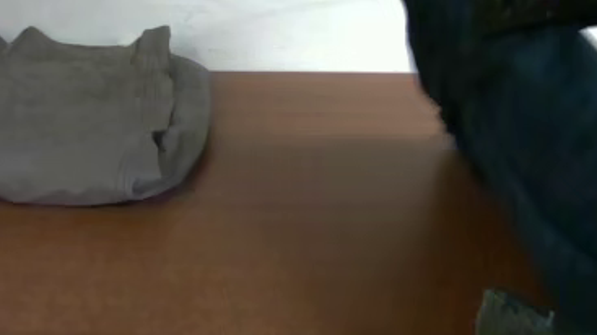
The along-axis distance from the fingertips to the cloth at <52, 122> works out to 35.3 cm.
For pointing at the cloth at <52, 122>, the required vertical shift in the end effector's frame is down.
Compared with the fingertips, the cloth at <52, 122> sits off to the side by 15.2 cm to the left.
